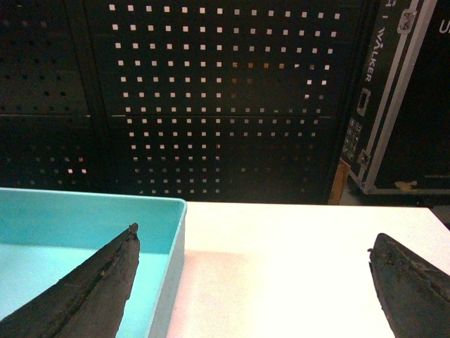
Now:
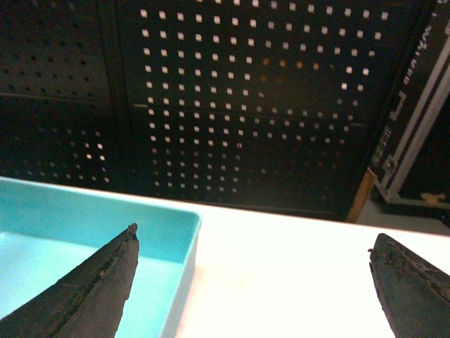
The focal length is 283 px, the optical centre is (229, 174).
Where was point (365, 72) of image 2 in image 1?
[327, 68]
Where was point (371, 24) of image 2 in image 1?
[327, 25]
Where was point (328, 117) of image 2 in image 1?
[298, 112]
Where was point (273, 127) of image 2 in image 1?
[248, 126]
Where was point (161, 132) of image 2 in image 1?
[141, 140]
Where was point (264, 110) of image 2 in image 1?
[238, 110]
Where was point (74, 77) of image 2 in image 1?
[50, 92]
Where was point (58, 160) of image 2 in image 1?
[39, 177]
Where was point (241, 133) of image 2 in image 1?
[218, 134]
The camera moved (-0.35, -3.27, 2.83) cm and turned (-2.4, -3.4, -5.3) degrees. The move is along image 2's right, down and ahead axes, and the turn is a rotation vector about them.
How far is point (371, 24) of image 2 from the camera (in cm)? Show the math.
Same point in image 1: (327, 25)
Lens distortion: small
Without the rotation = (327, 25) rotated by (2.4, 3.4, 5.3) degrees = (363, 17)
Shift in x = 363 - 371 = -8 px, too small to triangulate
Estimated depth ≈ 57.7 cm
